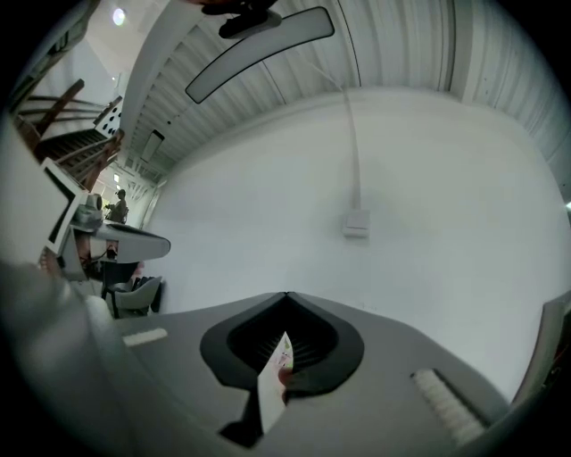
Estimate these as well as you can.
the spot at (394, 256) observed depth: 14.3 in.
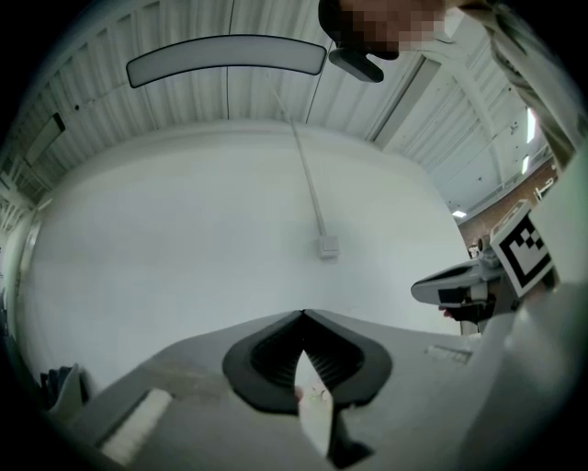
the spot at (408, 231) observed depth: 30.6 in.
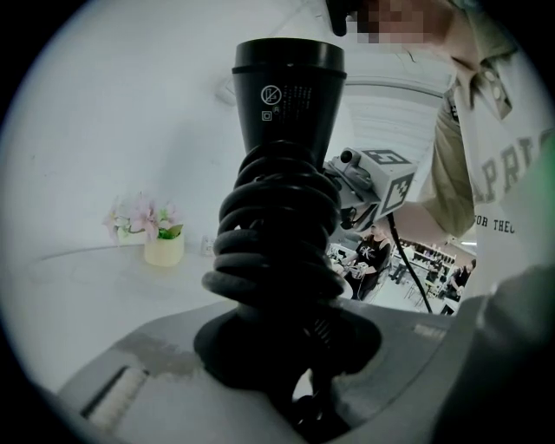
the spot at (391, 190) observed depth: 4.9 in.
